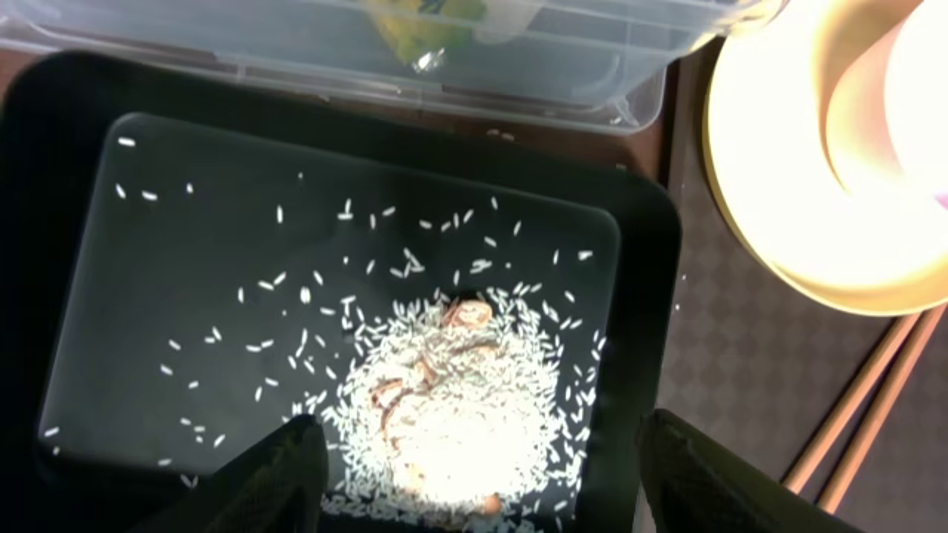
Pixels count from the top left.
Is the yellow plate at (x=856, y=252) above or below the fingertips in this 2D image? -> above
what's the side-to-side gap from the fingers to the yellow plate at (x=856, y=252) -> right 21 centimetres
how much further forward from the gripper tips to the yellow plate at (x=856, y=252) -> approximately 17 centimetres
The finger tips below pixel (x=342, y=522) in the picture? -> no
